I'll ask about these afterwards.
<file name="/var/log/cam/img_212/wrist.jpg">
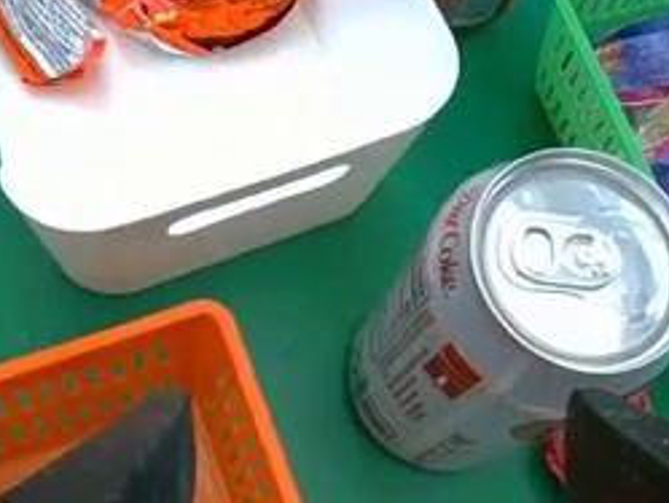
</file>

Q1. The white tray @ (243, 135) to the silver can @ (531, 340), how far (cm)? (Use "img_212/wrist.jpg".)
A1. 17.3 cm

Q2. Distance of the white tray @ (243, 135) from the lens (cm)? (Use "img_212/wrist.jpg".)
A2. 33.1 cm

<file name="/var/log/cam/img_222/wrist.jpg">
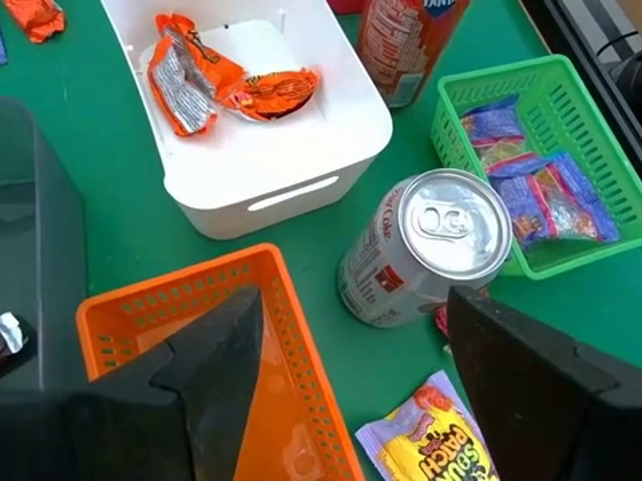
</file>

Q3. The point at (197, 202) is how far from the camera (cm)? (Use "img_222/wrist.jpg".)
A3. 22.8 cm

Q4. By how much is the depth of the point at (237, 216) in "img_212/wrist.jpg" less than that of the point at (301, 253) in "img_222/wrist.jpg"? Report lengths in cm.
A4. 4.5 cm

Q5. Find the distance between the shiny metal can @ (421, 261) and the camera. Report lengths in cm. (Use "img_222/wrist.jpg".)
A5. 18.8 cm

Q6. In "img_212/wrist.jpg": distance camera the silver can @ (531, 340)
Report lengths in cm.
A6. 18.8 cm

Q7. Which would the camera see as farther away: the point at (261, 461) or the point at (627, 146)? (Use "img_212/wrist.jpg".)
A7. the point at (627, 146)

